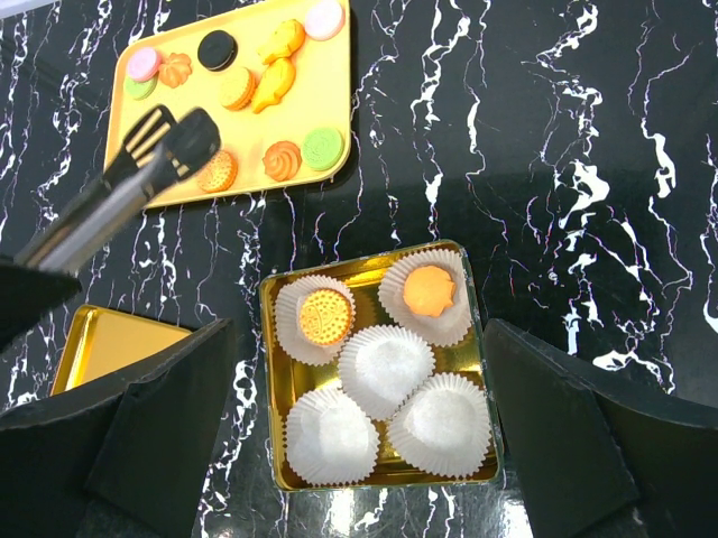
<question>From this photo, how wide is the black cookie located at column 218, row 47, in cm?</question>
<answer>Around 4.5cm, I'd say.</answer>
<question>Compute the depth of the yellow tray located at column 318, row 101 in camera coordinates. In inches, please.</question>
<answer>Depth: 17.4in.</answer>
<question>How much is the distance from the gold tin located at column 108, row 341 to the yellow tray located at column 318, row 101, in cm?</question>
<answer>They're about 34.3cm apart.</answer>
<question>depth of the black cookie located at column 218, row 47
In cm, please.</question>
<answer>Maybe 48.8cm.</answer>
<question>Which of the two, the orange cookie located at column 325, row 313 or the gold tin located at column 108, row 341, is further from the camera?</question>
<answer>Farther: the gold tin</answer>
